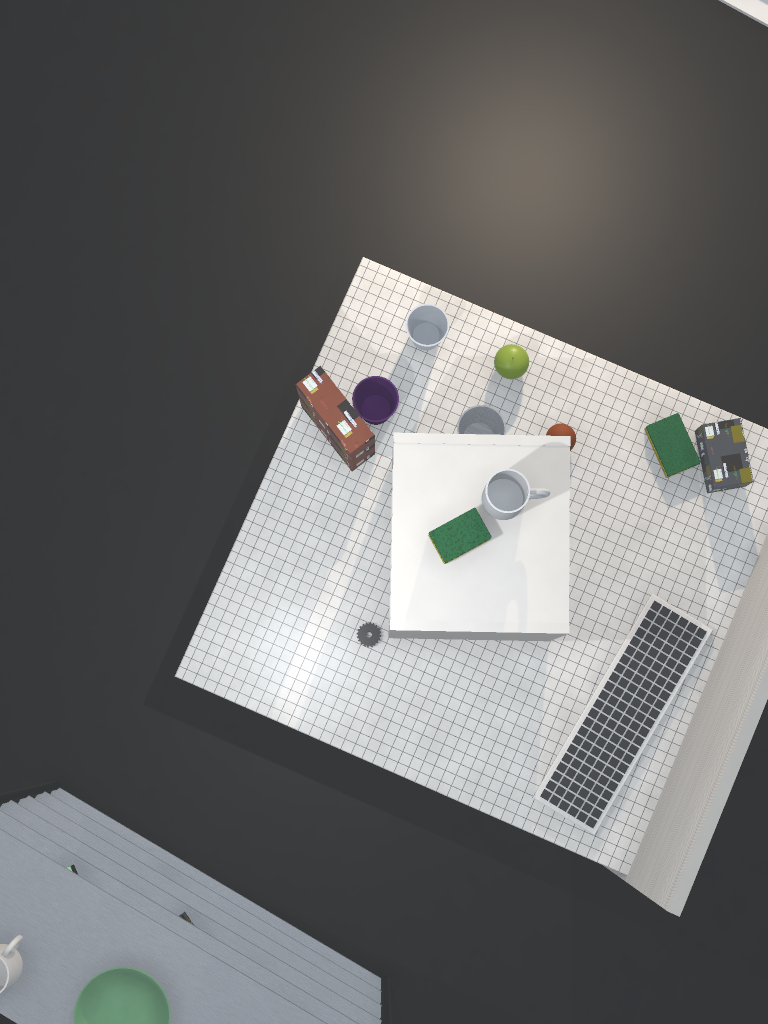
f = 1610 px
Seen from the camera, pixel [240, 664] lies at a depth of 2.95 meters.
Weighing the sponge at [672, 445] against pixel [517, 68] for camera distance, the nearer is the sponge at [672, 445].
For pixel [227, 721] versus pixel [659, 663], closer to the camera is pixel [659, 663].
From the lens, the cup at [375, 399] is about 3.01 meters away.
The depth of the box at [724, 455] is 2.93 meters.
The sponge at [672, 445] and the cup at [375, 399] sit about 0.56 meters from each other.
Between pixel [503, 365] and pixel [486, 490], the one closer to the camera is pixel [486, 490].
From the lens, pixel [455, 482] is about 2.68 meters away.
